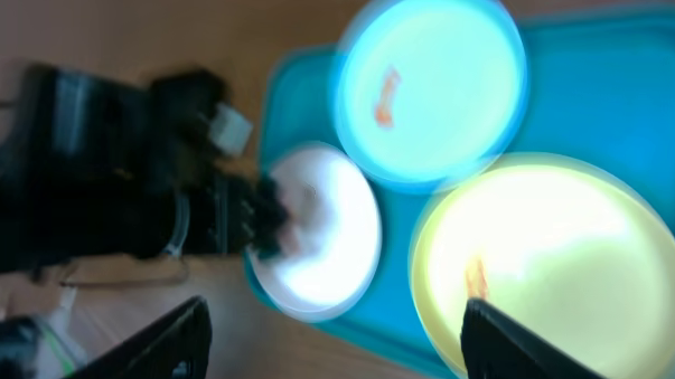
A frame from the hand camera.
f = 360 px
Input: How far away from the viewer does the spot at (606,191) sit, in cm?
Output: Approx. 25.4 centimetres
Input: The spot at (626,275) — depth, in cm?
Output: Approx. 25.4 centimetres
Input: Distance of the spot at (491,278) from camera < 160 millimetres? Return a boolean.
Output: False
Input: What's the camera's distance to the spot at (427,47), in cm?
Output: Approx. 34.8 centimetres
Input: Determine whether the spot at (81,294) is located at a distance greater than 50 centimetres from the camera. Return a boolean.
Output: True
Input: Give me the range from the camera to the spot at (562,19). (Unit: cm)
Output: Approx. 29.0 centimetres
